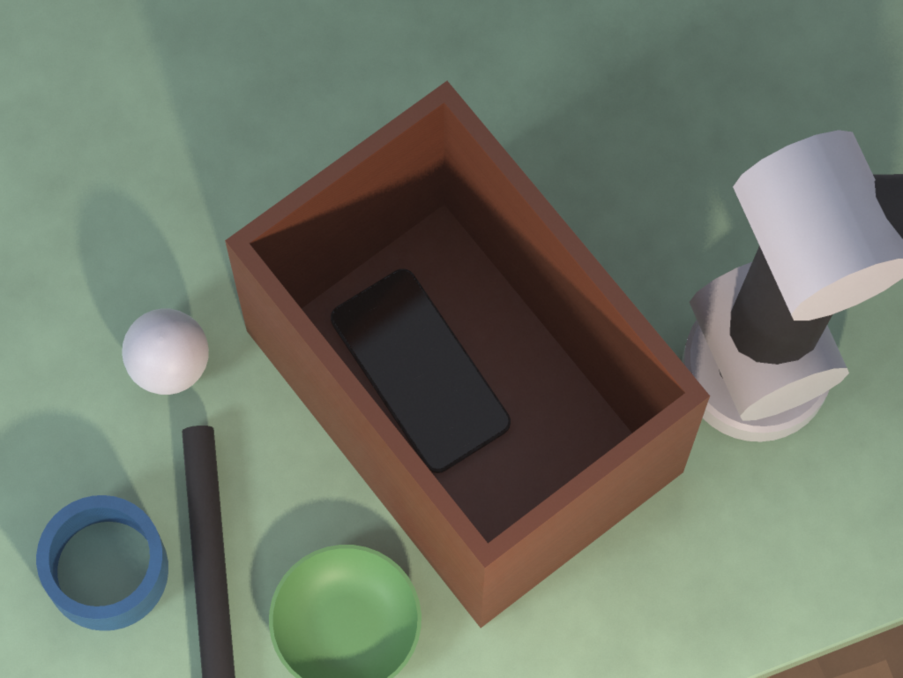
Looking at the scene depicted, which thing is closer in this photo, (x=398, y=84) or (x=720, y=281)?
(x=720, y=281)

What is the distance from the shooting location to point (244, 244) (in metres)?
1.905

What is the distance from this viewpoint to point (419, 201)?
2.094 m

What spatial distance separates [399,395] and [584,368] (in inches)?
5.74

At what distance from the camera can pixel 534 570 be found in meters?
1.993

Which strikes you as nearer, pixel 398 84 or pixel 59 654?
pixel 59 654

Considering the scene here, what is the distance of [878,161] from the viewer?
85.02 inches

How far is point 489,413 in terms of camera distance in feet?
6.844

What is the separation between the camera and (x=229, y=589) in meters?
2.056

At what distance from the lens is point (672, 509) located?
6.809ft

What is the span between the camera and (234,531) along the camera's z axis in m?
2.070

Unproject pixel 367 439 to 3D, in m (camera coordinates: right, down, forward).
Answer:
(-0.061, 0.072, 1.927)

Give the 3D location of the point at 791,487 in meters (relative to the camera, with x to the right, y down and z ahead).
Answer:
(0.264, 0.115, 2.081)

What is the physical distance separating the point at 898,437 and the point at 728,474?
13.6cm

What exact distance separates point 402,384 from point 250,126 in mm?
252

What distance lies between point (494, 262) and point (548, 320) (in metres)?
0.072

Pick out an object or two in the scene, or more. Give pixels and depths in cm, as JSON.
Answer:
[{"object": "bowl", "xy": [345, 615], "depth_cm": 204.7}]
